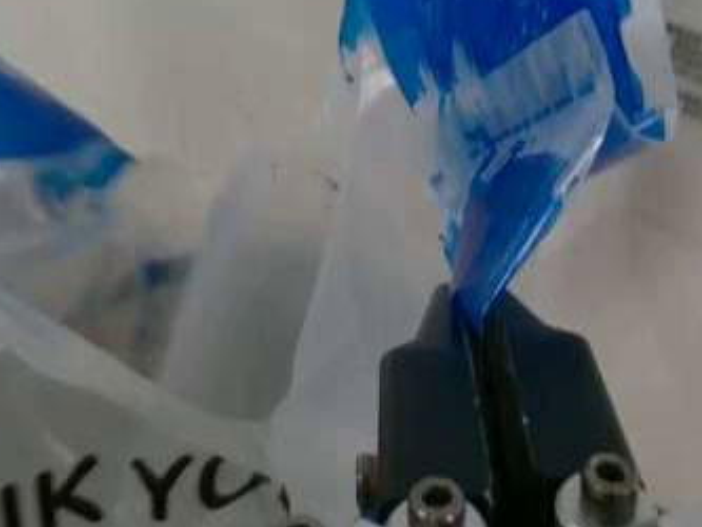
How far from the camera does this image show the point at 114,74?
23.49 inches

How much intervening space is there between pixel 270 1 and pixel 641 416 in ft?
1.050

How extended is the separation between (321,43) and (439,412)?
0.375 metres

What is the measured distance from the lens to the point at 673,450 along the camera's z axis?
429 millimetres

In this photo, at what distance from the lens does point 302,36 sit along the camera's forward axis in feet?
1.516

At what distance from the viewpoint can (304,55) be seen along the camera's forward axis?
1.536ft

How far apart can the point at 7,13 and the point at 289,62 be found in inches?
12.94

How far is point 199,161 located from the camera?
22.98 inches

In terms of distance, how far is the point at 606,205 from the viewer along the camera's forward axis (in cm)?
38.5

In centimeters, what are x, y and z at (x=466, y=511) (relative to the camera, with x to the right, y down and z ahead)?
(1.5, 2.4, 8.6)

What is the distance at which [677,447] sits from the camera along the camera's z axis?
1.397ft

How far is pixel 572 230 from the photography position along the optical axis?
40.5cm

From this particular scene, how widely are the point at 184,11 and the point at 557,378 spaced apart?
46.3 centimetres

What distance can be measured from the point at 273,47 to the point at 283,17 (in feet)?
0.070

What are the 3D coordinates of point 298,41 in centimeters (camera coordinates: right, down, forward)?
(-3.4, -11.1, 46.6)

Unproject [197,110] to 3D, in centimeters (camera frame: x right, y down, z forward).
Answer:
(-12.1, -9.0, 55.7)

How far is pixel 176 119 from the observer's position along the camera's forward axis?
0.576 metres

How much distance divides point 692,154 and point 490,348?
273mm
